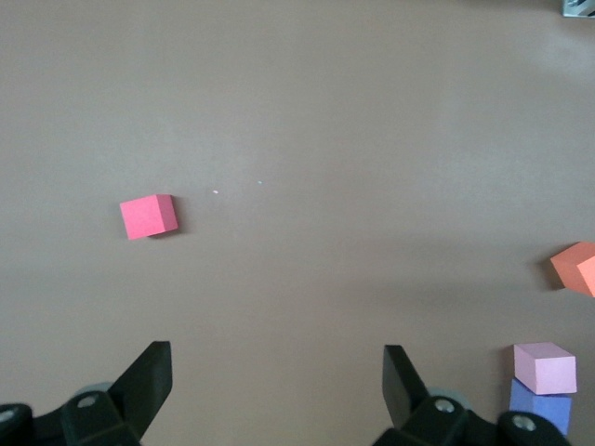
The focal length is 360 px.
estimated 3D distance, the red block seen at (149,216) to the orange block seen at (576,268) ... 66.6 centimetres
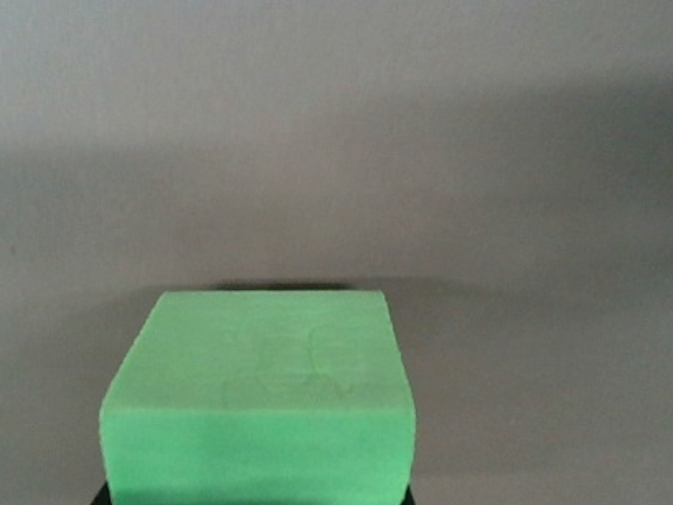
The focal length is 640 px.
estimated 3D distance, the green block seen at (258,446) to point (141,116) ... 9.7 centimetres
